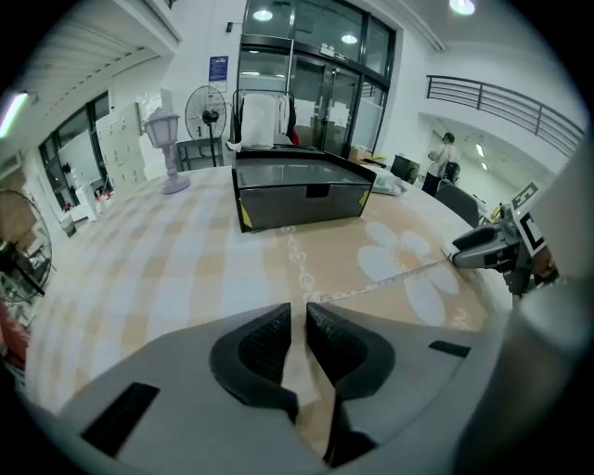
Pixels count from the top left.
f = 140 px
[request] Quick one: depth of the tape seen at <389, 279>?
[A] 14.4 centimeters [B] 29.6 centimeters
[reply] A
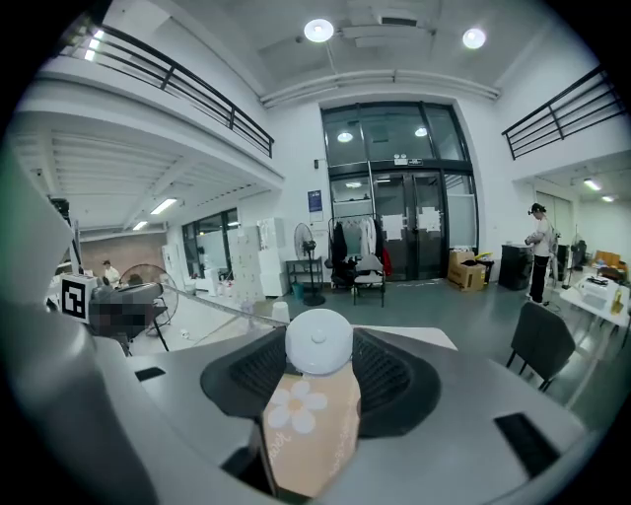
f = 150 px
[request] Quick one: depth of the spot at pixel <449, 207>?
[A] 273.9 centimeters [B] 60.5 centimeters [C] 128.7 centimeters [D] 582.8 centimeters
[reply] A
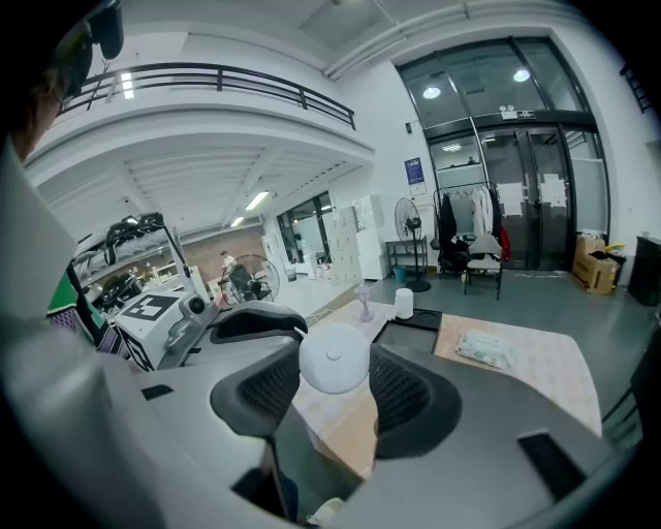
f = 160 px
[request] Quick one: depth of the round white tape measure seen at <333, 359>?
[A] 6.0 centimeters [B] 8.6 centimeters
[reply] B
